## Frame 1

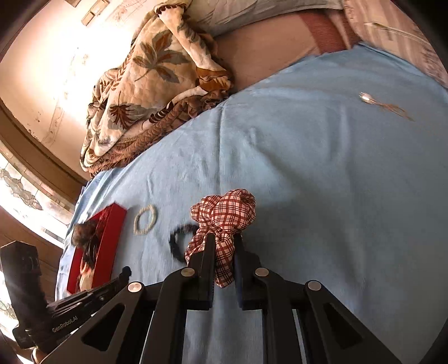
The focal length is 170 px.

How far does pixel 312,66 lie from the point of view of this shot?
Somewhere near 9.8 inches.
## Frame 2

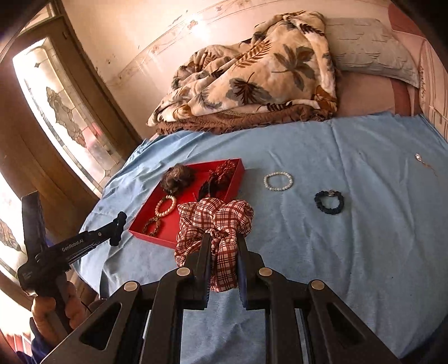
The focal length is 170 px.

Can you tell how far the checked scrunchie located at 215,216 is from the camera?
About 4.8 inches from the camera.
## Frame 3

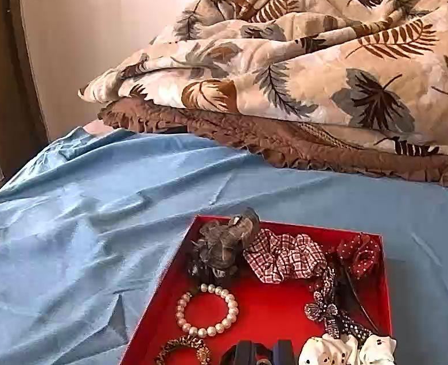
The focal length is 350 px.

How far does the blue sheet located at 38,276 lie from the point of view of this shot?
Approximately 16.7 inches.
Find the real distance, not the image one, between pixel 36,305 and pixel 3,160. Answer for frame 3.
About 32.9 inches.
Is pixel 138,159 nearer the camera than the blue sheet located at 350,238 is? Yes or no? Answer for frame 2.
No
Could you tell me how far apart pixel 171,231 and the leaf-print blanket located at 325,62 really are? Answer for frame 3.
About 15.3 inches, straight-line.
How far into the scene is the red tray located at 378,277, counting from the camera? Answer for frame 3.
The depth is 13.8 inches.
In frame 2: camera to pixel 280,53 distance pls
Roughly 14.3 inches.
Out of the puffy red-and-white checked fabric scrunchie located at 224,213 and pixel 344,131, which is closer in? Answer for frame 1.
I'd say the puffy red-and-white checked fabric scrunchie located at 224,213.
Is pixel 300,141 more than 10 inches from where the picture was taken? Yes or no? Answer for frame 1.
No
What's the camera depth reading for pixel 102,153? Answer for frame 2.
I'd say 38.9 inches.
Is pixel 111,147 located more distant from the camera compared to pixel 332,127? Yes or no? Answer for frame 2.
Yes
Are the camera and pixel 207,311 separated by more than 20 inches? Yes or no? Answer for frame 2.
No
